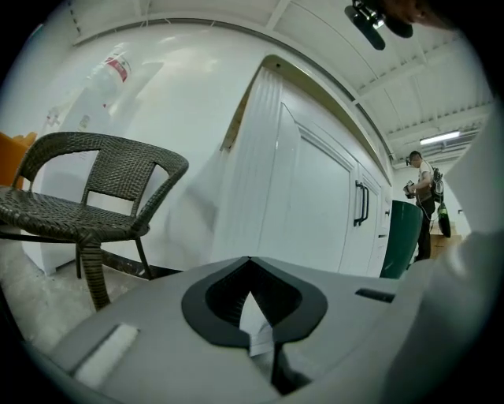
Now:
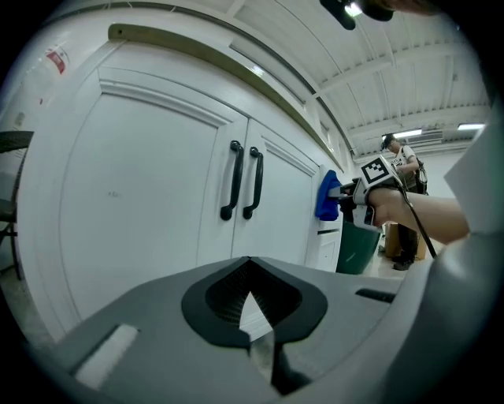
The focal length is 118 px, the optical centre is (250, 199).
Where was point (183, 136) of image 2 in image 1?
[341, 179]
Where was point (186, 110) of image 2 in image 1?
[339, 160]
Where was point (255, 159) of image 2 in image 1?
[361, 190]
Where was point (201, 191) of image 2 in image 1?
[347, 210]
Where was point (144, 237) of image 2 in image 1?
[331, 237]
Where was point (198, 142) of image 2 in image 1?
[345, 182]
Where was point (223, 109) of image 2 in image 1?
[349, 158]
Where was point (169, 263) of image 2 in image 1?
[335, 251]
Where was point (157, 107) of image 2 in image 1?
[330, 157]
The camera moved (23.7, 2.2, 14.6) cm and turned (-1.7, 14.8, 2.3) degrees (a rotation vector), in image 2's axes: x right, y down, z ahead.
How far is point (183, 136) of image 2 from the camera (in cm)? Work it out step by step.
Same point in image 1: (341, 179)
Lens distortion: too large to triangulate
Estimated depth ≈ 13.9 cm
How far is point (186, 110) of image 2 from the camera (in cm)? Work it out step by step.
Same point in image 1: (339, 160)
Lens distortion: too large to triangulate
Estimated depth ≈ 13.6 cm
